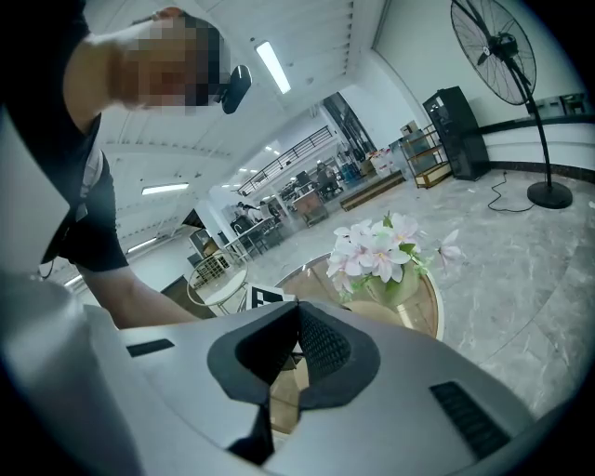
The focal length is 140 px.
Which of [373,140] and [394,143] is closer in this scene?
[394,143]

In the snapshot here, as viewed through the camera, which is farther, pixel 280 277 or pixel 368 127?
pixel 368 127

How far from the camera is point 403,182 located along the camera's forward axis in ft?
7.83

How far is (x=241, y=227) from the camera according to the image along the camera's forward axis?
13.934ft

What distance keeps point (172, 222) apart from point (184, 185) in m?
2.36

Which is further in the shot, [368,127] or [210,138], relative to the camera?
[368,127]

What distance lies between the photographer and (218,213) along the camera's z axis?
4.13 metres

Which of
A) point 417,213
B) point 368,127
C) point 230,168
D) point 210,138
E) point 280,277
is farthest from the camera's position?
point 230,168

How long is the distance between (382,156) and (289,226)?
305.8cm

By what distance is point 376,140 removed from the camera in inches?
135.03

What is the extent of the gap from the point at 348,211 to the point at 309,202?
0.98m

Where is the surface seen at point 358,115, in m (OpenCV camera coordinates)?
(1.887, -3.704, 3.414)

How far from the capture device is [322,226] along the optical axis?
118.79 inches

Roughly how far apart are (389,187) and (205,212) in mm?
5298

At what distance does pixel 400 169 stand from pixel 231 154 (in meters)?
4.44

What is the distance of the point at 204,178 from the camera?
3.65 metres

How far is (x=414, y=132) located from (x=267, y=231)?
4.29 metres

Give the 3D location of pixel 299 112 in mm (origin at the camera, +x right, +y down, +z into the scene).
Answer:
(51, -3152, 2981)

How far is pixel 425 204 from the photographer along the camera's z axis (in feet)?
4.22

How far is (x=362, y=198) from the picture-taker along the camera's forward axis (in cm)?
284.2

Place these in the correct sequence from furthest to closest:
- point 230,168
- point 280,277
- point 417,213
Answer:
point 230,168, point 280,277, point 417,213

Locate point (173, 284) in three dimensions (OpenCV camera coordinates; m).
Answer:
(-1.323, 0.538, 1.160)

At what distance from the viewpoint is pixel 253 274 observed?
271.7 cm
